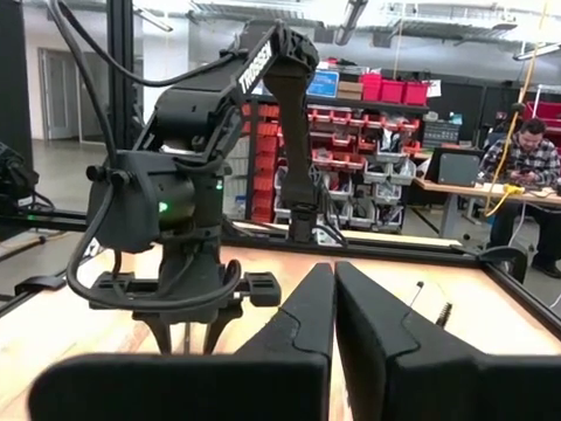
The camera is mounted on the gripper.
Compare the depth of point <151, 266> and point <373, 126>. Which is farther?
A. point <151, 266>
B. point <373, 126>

B

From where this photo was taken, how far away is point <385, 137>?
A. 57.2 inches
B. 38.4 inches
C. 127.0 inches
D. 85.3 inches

D

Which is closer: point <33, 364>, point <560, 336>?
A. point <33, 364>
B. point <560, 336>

A

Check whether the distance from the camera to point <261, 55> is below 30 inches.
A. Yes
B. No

A

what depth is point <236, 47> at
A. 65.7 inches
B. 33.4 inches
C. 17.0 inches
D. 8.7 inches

C

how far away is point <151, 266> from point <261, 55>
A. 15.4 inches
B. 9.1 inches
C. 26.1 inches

A

